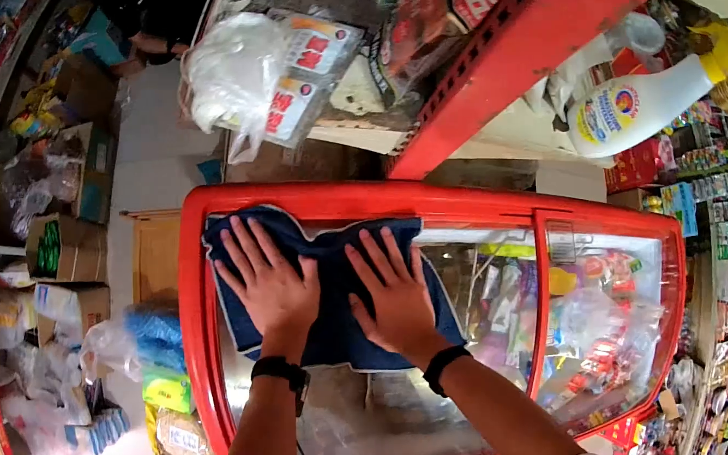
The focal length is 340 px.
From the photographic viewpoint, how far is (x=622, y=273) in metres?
0.730

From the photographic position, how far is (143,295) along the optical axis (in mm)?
692

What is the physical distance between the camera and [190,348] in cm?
44.0

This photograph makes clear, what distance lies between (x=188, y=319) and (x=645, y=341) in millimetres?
1113

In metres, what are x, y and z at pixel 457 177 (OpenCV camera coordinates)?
(0.221, -0.122, 0.774)

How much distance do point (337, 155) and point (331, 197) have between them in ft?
0.713

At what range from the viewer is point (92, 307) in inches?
42.92

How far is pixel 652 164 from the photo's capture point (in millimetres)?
1344

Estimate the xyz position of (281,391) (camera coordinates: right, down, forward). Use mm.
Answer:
(-100, 189, 350)

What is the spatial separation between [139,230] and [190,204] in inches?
14.31

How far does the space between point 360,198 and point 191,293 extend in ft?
0.987

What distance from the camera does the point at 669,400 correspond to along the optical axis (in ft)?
3.680

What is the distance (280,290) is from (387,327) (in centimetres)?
16.0

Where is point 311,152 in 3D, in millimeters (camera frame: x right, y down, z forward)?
(-113, -164, 707)

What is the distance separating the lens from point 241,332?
1.484 feet

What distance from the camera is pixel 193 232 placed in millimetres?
459

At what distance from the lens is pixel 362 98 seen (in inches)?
14.29

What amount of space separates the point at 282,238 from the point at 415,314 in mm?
224
